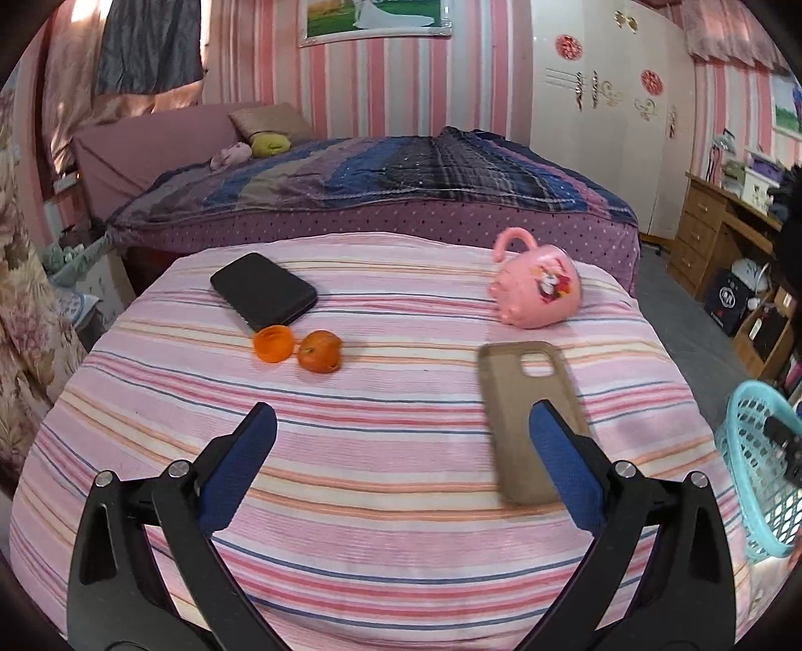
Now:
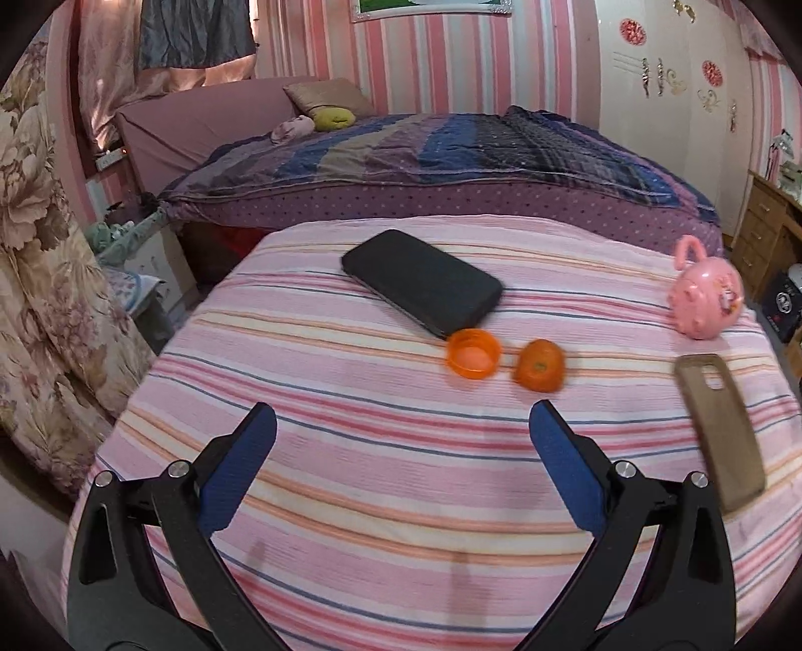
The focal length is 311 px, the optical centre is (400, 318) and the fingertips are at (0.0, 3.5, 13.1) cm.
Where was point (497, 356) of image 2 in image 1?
[291, 346]
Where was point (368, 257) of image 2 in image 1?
[228, 275]
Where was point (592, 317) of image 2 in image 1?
[397, 313]
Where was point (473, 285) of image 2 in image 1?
[291, 292]
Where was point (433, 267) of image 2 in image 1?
[269, 281]
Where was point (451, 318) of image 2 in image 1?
[265, 319]
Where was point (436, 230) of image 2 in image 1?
[287, 250]
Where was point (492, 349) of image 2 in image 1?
[289, 340]
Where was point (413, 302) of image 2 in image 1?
[245, 308]
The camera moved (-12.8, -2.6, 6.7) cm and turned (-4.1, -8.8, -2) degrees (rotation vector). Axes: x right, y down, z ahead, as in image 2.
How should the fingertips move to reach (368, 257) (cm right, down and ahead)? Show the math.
Match in image 1: (228, 275)
Lens distortion: too large to triangulate
Estimated depth ≈ 30.6 cm
Right of the camera ≈ -3.3 cm
Down from the camera ≈ -6.2 cm
Offset = (right, down, depth) − fingertips = (-3.3, -6.2, 30.6) − (0.0, 3.5, 13.1) = (-3.3, -9.7, 17.5) cm
Between the fingers? no
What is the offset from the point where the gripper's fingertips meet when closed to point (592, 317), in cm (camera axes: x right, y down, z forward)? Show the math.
Match in image 1: (397, 313)
Lens distortion: too large to triangulate
Estimated depth ≈ 24.0 cm
Right of the camera ≈ 17.2 cm
Down from the camera ≈ -0.1 cm
Offset = (right, down, depth) − fingertips = (17.2, -0.1, 24.0) − (0.0, 3.5, 13.1) = (17.2, -3.6, 10.9) cm
Between the fingers? no
